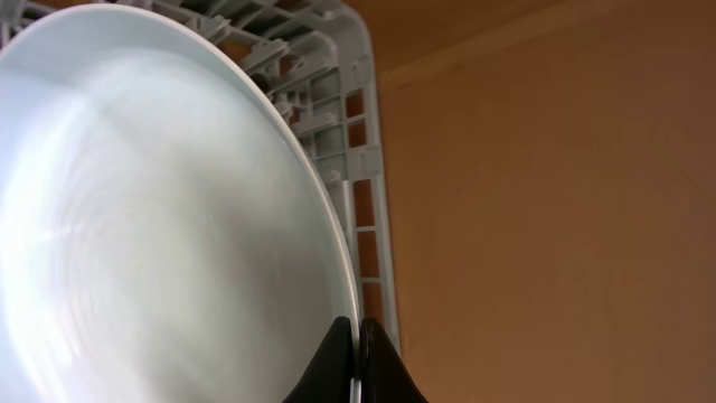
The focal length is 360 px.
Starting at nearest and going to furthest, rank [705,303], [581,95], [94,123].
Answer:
1. [94,123]
2. [705,303]
3. [581,95]

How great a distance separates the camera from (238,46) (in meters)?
0.347

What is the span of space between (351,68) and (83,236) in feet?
0.948

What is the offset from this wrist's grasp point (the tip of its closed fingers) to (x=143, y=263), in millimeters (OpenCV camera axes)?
(-88, -9, 55)

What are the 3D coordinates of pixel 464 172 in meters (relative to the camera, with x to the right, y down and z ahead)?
(0.143, -0.036, 0.471)

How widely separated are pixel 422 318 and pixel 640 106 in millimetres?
350

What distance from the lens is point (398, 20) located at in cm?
43.2

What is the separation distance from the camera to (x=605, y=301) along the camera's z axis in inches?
14.76

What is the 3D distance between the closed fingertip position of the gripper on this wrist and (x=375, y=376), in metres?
0.033

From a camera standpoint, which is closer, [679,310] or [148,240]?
[148,240]

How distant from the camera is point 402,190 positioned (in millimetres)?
528

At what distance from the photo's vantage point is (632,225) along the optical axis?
0.363m

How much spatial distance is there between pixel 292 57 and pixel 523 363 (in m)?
0.429

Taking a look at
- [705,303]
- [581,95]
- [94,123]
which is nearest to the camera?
[94,123]

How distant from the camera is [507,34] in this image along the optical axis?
430mm

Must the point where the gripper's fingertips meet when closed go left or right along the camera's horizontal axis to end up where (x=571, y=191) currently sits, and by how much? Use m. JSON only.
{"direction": "right", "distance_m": 0.239}

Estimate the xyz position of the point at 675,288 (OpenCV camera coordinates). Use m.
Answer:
(0.305, 0.084, 0.342)

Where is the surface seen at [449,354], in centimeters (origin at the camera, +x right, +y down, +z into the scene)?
(12.3, 20.0, 47.1)

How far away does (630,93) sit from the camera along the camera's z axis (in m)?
0.364

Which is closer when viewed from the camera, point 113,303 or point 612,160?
point 113,303

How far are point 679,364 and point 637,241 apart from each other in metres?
0.117

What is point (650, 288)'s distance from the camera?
1.158 feet

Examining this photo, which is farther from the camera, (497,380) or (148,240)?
(497,380)

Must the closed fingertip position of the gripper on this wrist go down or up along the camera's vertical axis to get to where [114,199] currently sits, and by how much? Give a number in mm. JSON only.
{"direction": "up", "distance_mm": 35}

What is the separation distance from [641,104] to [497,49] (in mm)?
165

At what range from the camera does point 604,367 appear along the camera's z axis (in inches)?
14.62

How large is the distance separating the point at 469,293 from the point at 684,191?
0.793ft
